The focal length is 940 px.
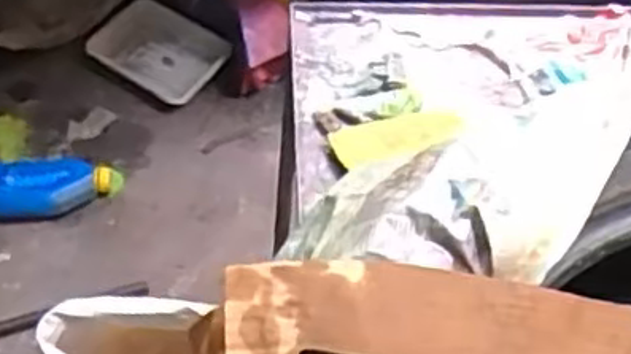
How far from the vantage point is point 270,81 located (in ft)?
6.250

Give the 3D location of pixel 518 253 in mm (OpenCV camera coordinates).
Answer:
(129, 48, 601)

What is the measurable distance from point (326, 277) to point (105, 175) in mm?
1299

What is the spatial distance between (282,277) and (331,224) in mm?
108

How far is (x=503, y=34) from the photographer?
1049 mm

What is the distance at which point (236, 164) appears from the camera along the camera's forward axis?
1849 millimetres

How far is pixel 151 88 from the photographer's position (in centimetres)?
200.5

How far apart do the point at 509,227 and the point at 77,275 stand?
1.219 meters

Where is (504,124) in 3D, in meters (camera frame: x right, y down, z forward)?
(0.134, -0.037, 0.669)

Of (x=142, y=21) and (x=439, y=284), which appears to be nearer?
(x=439, y=284)

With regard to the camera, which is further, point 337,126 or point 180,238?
point 180,238

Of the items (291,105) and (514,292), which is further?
(291,105)

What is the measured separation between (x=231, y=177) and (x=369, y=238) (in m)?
1.245

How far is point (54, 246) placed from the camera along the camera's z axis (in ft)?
5.616

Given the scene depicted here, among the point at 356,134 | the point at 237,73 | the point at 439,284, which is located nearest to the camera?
the point at 439,284

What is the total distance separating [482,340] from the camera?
1.784 ft

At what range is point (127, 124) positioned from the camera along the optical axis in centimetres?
191.3

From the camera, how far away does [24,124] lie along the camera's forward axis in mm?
1852

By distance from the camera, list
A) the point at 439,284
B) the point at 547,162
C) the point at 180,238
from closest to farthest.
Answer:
the point at 439,284 < the point at 547,162 < the point at 180,238

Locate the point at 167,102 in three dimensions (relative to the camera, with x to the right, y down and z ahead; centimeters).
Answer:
(-29.8, -15.1, 188.9)

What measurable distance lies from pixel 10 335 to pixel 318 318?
1.185 meters

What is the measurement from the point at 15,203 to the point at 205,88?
1.542ft

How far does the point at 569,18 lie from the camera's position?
3.444 ft
